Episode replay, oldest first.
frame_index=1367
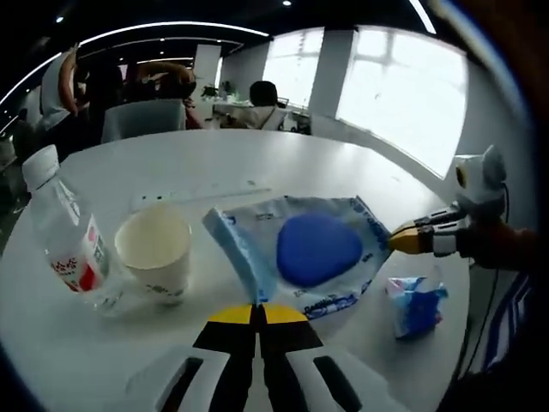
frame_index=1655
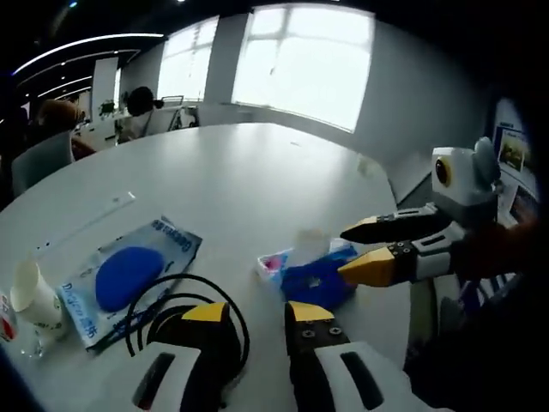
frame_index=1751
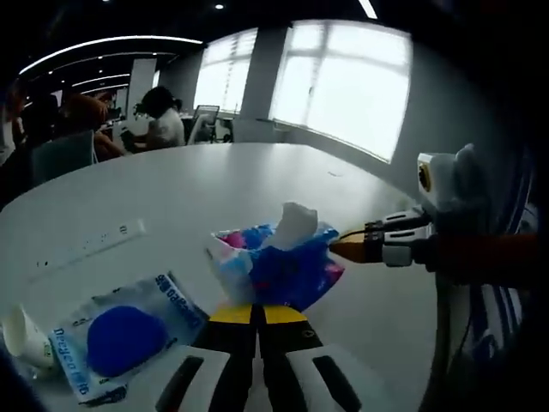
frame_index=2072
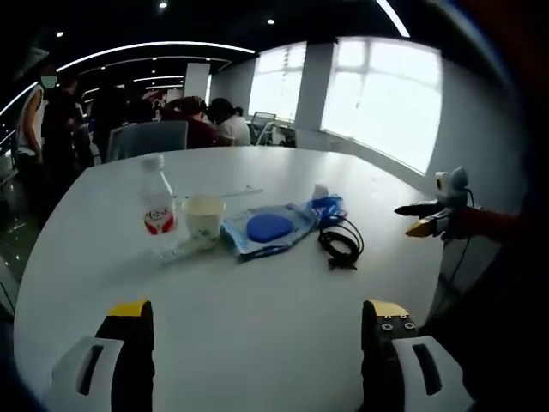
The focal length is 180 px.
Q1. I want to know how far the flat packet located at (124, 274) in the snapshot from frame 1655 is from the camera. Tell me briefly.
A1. Its depth is about 17.9 centimeters.

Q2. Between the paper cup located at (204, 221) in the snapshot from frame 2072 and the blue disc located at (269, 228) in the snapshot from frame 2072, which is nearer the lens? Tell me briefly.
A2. Looks like the paper cup.

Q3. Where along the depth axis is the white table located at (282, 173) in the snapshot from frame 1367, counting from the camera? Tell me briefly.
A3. It's roughly 44.6 centimeters from the lens.

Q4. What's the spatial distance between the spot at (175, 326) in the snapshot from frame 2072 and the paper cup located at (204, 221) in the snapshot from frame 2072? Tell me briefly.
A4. Approximately 17.2 centimeters.

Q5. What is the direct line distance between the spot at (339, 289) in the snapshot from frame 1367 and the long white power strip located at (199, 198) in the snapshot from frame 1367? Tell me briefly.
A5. They're about 28.1 centimeters apart.

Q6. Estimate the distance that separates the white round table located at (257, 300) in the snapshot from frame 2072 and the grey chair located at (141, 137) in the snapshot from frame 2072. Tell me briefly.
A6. They're about 113.9 centimeters apart.

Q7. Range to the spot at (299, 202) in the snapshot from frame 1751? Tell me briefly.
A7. It's 46.3 centimeters away.

